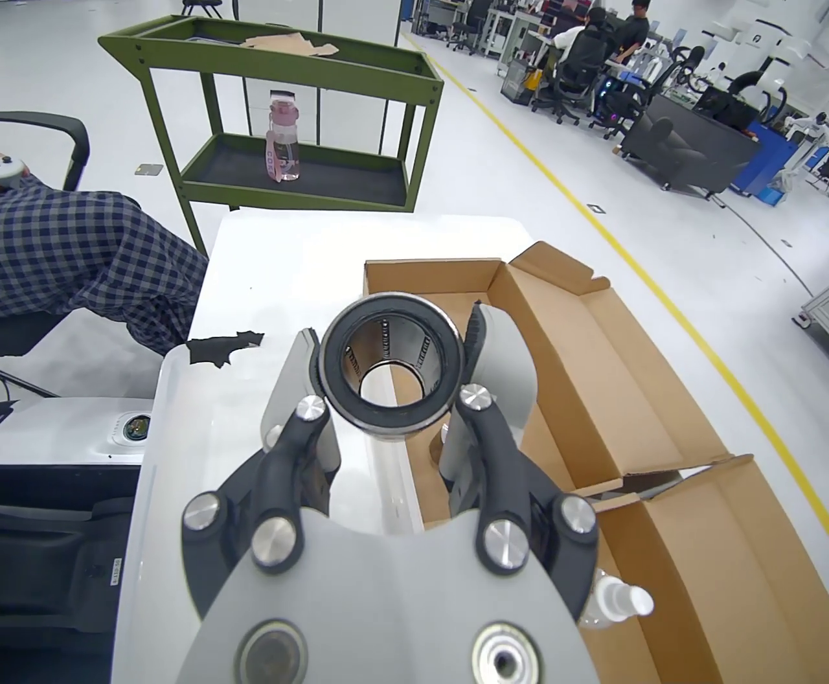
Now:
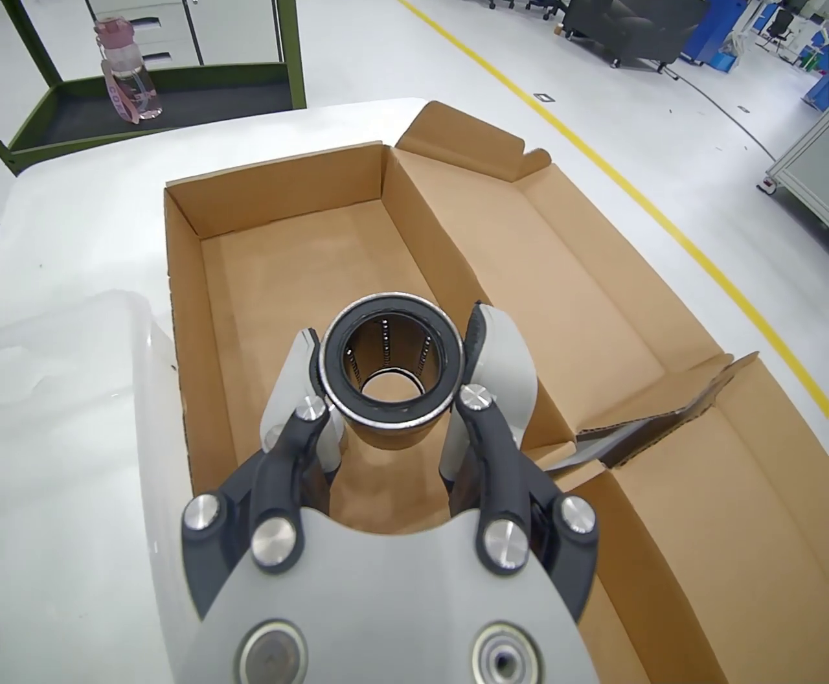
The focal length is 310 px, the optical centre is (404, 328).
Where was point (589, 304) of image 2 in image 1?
[631, 397]
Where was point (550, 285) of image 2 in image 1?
[606, 378]
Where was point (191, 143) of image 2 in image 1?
[354, 224]
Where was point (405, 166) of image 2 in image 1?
[515, 278]
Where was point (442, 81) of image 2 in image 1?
[508, 185]
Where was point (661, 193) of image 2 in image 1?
[698, 310]
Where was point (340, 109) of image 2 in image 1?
[457, 218]
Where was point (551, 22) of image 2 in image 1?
[610, 142]
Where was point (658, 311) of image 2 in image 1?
[682, 412]
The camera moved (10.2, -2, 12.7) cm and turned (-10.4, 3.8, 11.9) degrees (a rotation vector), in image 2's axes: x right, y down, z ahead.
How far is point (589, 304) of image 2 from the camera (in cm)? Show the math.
Same point in image 1: (631, 397)
Lens distortion: too large to triangulate
Depth by eye ≈ 30.0 cm
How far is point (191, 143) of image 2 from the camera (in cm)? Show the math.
Same point in image 1: (354, 224)
Lens distortion: too large to triangulate
Depth by eye ≈ 38.9 cm
